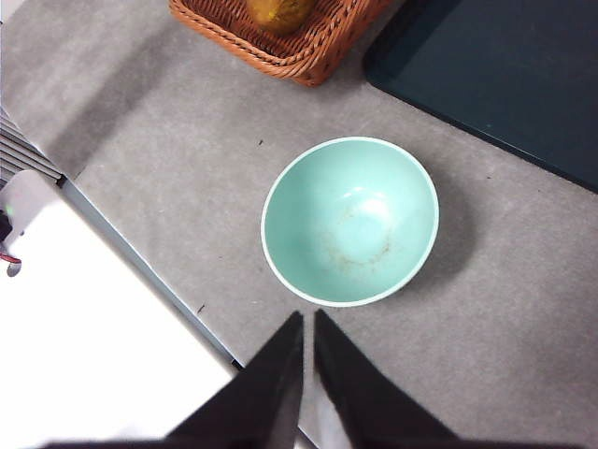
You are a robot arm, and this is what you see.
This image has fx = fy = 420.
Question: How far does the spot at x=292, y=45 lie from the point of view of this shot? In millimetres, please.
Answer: about 404 mm

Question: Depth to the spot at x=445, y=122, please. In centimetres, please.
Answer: about 33.6 cm

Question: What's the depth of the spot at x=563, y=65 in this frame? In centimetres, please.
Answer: about 31.6 cm

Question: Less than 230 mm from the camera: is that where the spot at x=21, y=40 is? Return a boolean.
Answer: false

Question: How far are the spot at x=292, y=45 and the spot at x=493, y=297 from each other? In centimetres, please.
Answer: about 28.6 cm

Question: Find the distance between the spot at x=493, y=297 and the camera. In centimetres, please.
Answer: about 28.3 cm

